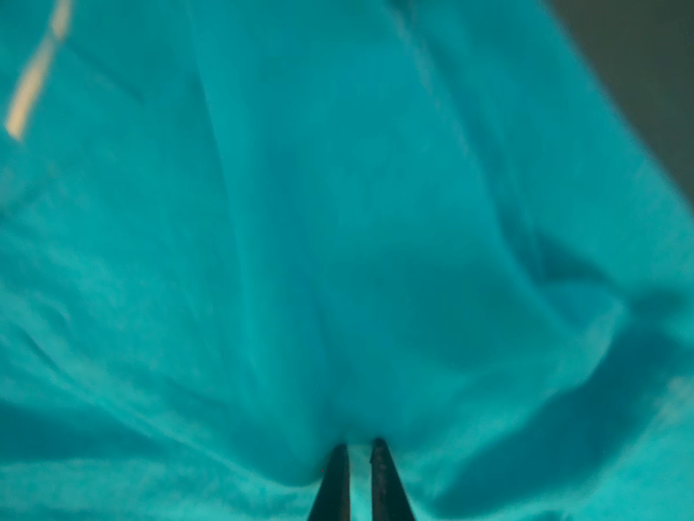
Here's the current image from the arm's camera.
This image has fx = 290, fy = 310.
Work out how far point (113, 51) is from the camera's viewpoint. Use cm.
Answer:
about 6.9 cm
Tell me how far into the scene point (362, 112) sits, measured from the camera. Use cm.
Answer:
about 7.5 cm
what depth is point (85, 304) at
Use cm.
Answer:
about 8.1 cm
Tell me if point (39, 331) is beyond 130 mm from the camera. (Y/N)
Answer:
N
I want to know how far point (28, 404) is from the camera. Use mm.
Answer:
about 85 mm
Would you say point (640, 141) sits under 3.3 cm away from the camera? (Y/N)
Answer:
N
